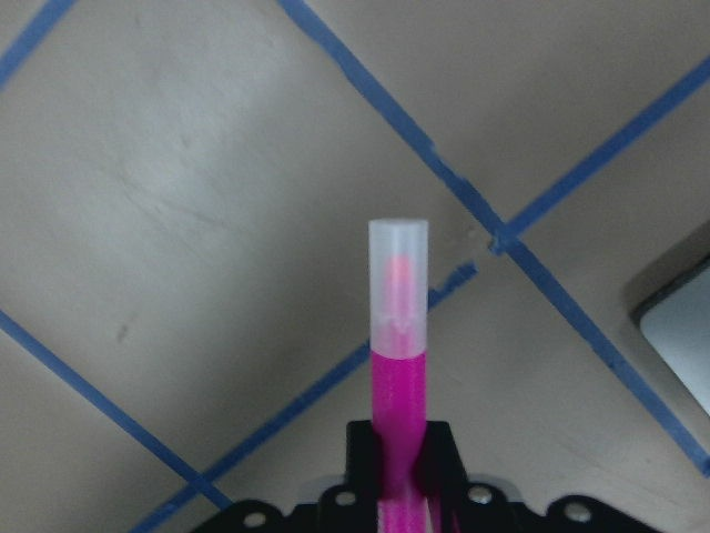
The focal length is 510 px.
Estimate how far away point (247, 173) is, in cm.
26.7
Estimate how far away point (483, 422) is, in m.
0.31
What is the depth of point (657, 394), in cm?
29.8
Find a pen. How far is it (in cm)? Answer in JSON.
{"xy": [397, 239], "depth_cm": 13.3}
